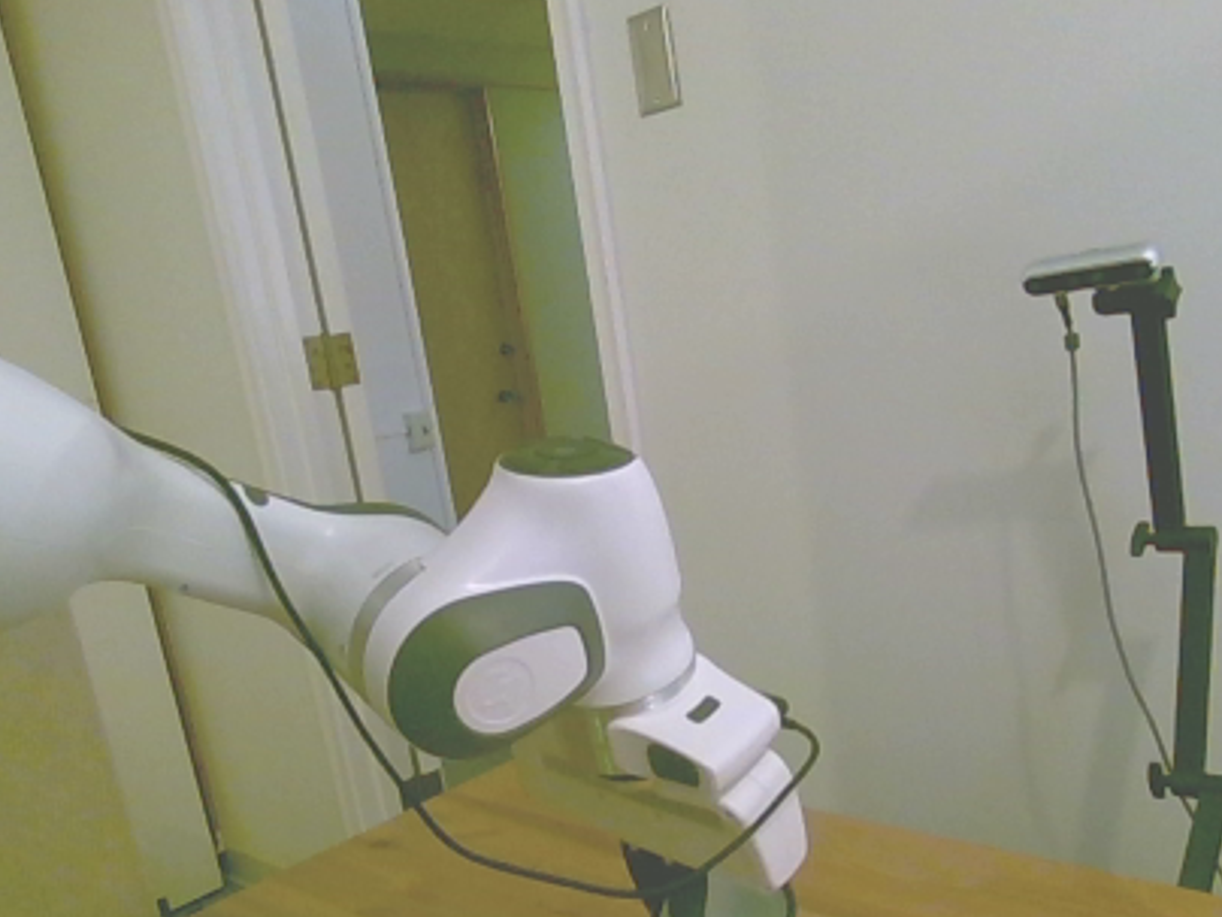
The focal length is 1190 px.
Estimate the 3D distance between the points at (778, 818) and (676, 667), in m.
0.10
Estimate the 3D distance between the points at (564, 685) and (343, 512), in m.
0.17
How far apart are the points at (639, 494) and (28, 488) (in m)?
0.27
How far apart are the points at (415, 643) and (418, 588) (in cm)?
3.0
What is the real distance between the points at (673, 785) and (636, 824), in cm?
7.2
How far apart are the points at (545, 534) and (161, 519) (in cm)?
17.7
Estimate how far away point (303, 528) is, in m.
0.61
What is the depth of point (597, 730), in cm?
63.8
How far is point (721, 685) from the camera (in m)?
0.66
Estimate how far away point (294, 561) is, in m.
0.61
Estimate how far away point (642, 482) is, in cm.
59.7
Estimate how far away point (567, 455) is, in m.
0.59
